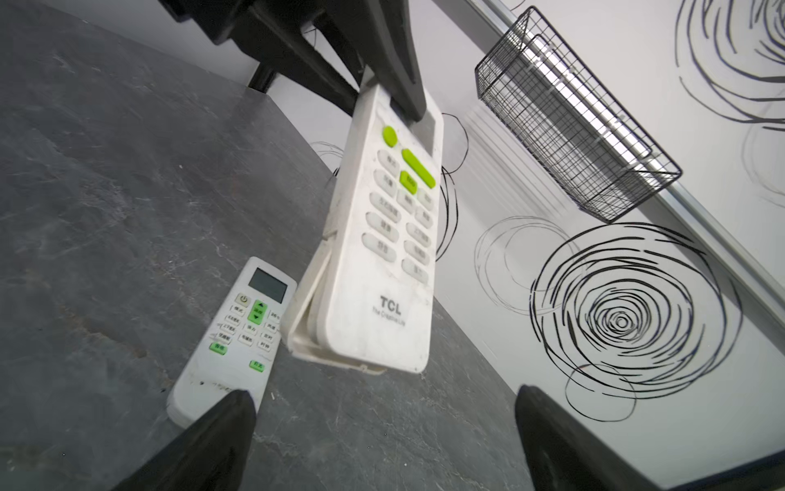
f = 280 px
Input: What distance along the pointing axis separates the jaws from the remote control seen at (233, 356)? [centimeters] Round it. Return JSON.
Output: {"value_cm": 8}
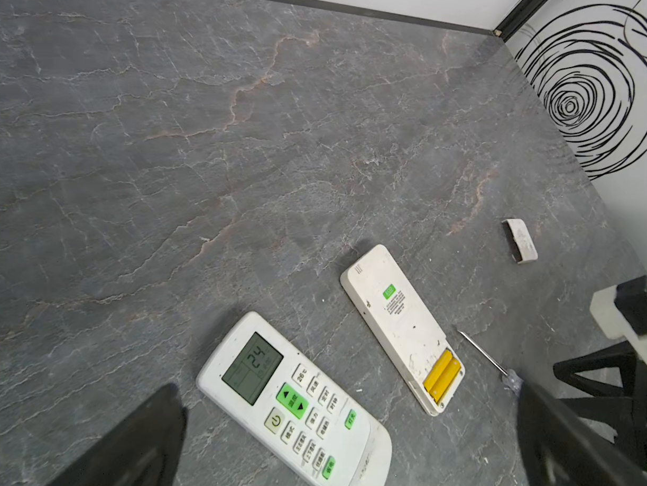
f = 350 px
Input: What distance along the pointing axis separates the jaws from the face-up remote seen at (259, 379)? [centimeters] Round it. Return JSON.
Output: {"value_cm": 10}
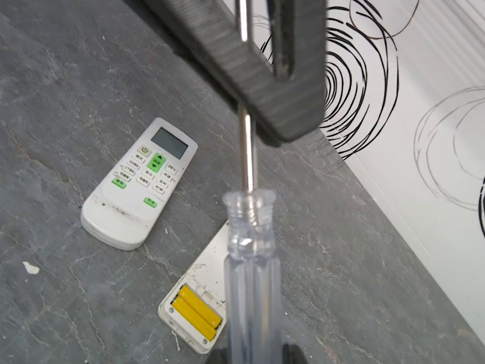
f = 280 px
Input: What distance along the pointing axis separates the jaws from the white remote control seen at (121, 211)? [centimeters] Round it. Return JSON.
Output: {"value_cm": 15}
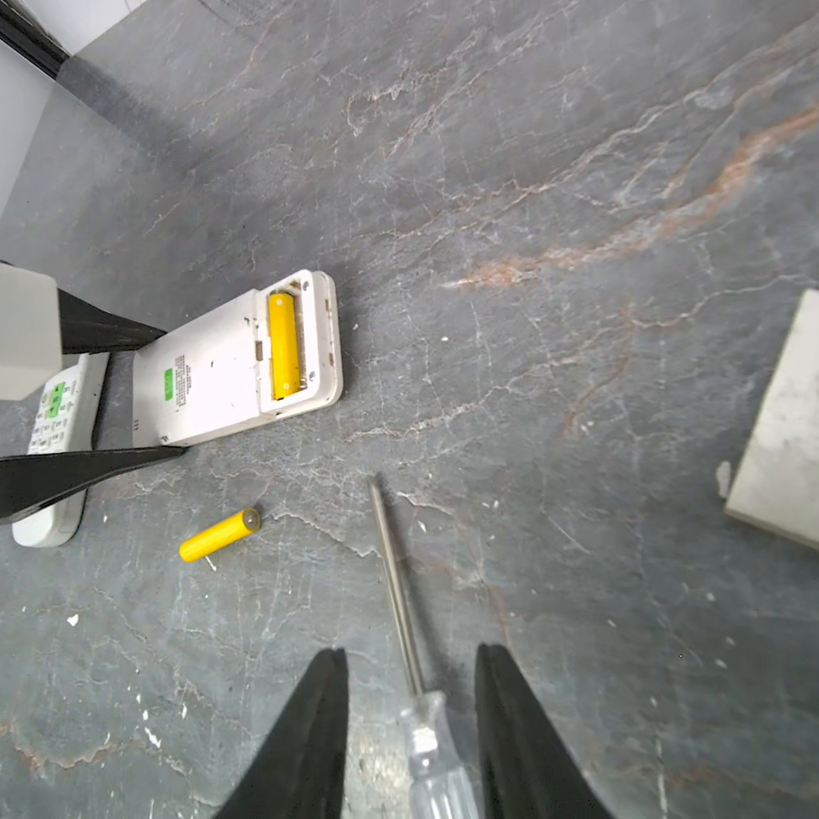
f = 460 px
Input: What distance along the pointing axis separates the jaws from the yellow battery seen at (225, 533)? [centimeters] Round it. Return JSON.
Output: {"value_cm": 9}
